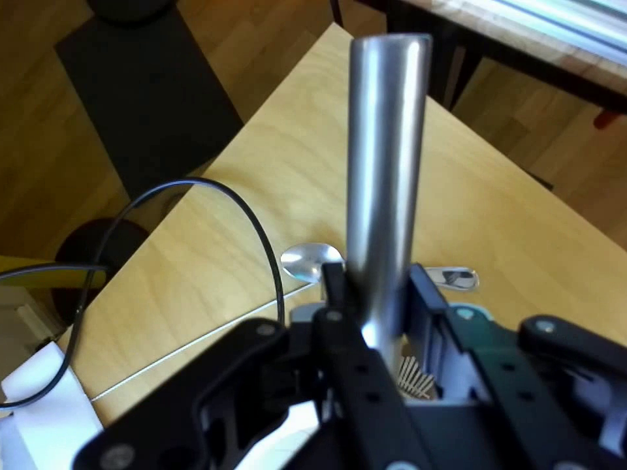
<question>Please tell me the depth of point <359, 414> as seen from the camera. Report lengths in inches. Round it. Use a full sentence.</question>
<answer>In this image, the depth of point <359, 414> is roughly 3 in.</answer>
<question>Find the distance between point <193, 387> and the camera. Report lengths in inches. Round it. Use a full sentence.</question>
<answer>The z-distance from the camera to point <193, 387> is 4 in.</answer>
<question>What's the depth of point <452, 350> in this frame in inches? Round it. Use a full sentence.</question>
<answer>The camera sees point <452, 350> at a depth of 5 in.</answer>
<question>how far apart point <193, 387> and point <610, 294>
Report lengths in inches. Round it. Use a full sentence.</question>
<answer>The estimated distance from point <610, 294> to point <193, 387> is 18 in.</answer>
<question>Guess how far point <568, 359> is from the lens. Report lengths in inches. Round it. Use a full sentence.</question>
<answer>Along the camera's viewing axis, point <568, 359> is 4 in out.</answer>
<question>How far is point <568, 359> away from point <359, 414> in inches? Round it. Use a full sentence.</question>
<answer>The distance separating point <568, 359> and point <359, 414> is roughly 2 in.</answer>
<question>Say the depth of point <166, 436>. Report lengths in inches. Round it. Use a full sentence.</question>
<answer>Relative to the camera, point <166, 436> sits at a depth of 3 in.</answer>
